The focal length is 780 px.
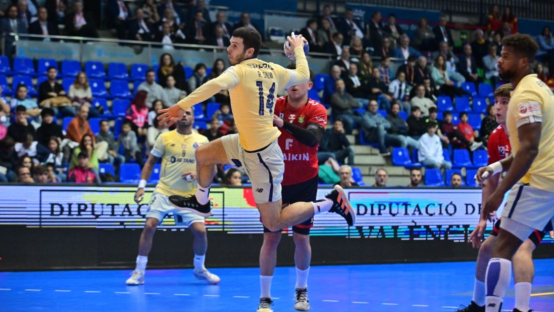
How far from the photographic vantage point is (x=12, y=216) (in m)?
11.3

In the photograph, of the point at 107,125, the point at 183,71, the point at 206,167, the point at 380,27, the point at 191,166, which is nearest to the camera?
the point at 206,167

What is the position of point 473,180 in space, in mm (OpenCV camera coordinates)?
(4191, 528, 16663)

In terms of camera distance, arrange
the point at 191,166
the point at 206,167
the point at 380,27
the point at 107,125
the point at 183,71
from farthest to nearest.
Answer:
the point at 380,27, the point at 183,71, the point at 107,125, the point at 191,166, the point at 206,167

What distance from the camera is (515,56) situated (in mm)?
5745

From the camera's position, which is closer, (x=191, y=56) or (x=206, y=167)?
(x=206, y=167)

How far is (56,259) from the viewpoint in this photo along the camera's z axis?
11498 mm

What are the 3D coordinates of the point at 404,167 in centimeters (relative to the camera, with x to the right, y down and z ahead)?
(284, 25, 1736)

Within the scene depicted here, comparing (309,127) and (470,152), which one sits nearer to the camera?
(309,127)

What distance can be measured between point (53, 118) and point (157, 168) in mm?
2168

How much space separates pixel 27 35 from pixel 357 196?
26.9 ft

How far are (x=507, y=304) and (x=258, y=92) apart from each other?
3.55 m

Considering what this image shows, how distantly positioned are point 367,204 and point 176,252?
10.8ft

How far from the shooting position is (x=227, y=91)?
1738 centimetres

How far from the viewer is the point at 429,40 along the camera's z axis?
73.3ft

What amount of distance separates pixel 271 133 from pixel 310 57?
1308 cm

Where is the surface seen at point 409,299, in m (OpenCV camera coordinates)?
(1.48, 1.59, 8.69)

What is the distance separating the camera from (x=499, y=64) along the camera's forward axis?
19.2 feet

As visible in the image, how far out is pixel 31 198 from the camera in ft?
37.4

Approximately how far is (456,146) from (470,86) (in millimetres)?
3606

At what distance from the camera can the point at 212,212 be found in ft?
40.0

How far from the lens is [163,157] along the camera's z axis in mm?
10244

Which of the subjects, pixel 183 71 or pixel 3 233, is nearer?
pixel 3 233
